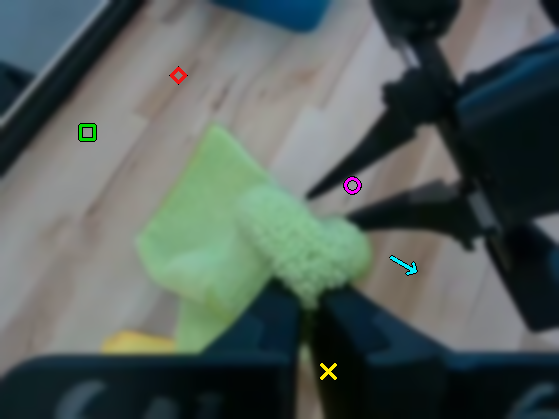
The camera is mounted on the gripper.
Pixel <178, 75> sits 40 centimetres from the camera.
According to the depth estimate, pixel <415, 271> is 34 centimetres from the camera.
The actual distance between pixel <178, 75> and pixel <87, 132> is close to 11 centimetres.
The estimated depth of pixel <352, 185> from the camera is 36 centimetres.
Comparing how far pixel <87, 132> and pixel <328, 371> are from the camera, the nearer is pixel <328, 371>.
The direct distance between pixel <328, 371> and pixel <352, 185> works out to 30 centimetres.
